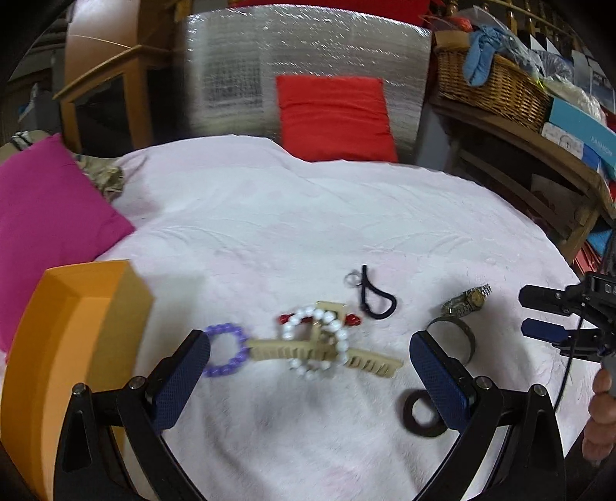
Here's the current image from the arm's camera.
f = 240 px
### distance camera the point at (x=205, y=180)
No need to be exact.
44 cm

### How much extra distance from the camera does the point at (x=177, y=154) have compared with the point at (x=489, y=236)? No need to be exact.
11 cm

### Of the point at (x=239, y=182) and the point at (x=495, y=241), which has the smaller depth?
The point at (x=495, y=241)

